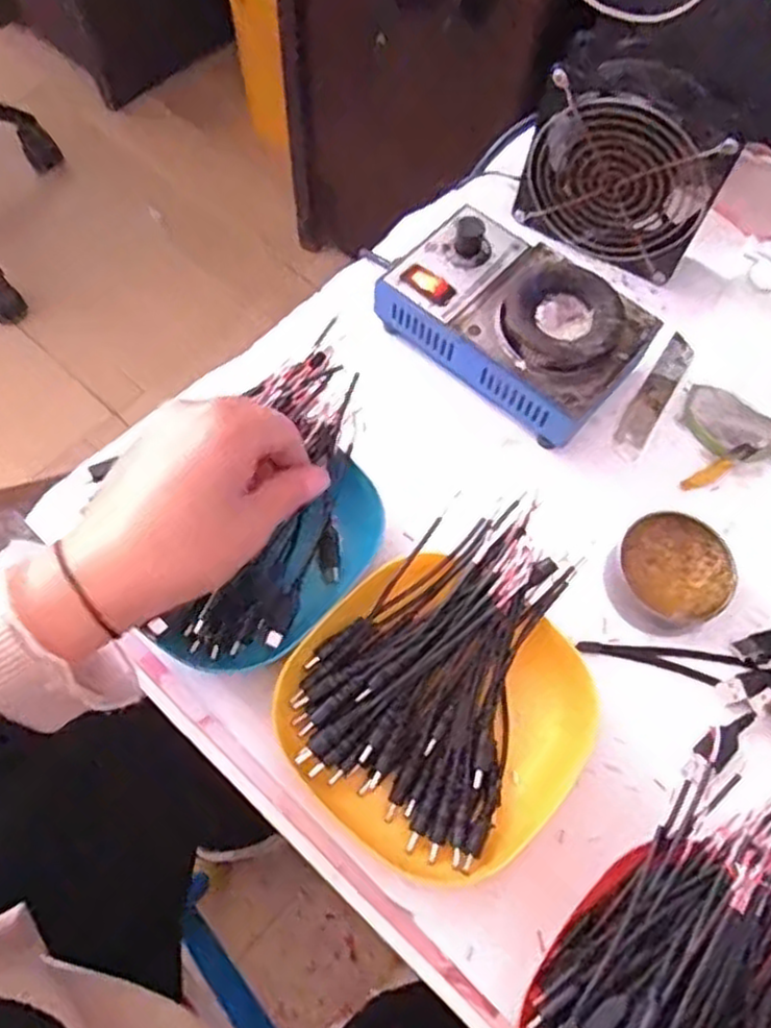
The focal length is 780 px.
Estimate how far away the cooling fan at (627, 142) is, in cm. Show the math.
Opposite edges: (635, 34), (529, 227)
Real size ≈ 13.9 cm
Apparent size = sqrt((635 - 529)^2 + (227 - 34)^2) = 220 px
Depth = focal length * real size / apparent size = 780 * 13.9 / 220 = 49.3 cm
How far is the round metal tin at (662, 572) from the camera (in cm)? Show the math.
Opposite edges: (604, 573), (737, 573)
Real size ≈ 7.4 cm
Apparent size = 737 - 604 = 133 px
Depth = focal length * real size / apparent size = 780 * 7.4 / 133 = 43.4 cm
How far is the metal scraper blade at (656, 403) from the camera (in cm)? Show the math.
Opposite edges: (684, 339), (619, 453)
Real size ≈ 8.3 cm
Apparent size = sqrt((684 - 619)^2 + (453 - 339)^2) = 131 px
Depth = focal length * real size / apparent size = 780 * 8.3 / 131 = 49.4 cm
